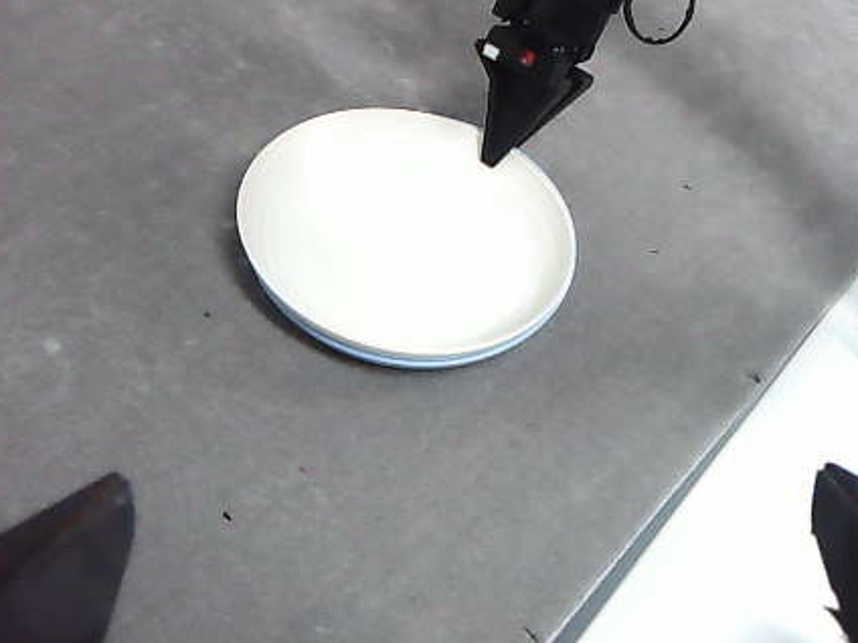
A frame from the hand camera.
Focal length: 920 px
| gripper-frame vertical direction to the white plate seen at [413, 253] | Down |
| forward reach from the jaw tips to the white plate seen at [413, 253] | 0.429 m |
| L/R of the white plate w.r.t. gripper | Left |
